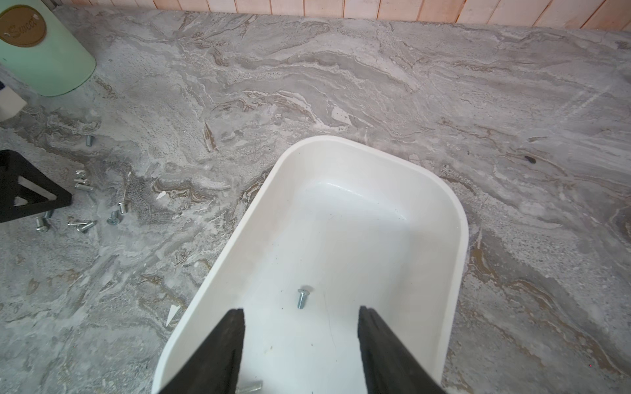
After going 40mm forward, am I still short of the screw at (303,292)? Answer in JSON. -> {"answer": true}
